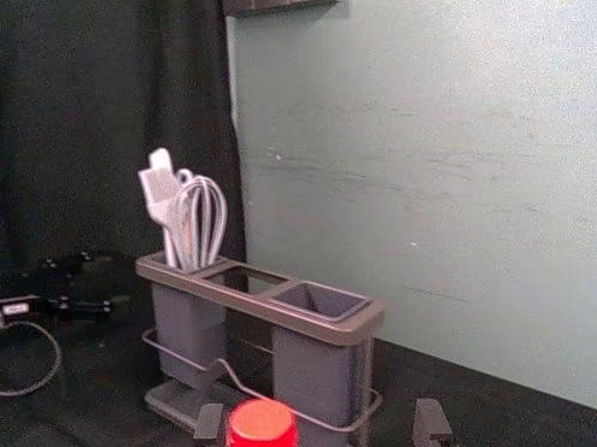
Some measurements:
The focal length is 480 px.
**Where along the depth axis is the spot at pixel <489, 222>, counting from the camera? Use a full sentence.**
Relative to the camera, the spot at pixel <489, 222> sits at a depth of 80.8 cm.

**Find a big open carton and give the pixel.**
I can't see the big open carton here.

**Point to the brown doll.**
I can't see the brown doll here.

**Which of the spot at pixel <279, 195> or the spot at pixel <466, 69> is the shorter distance from the camera? Use a full sentence.**
Checking the spot at pixel <279, 195> against the spot at pixel <466, 69>, the one with less depth is the spot at pixel <466, 69>.

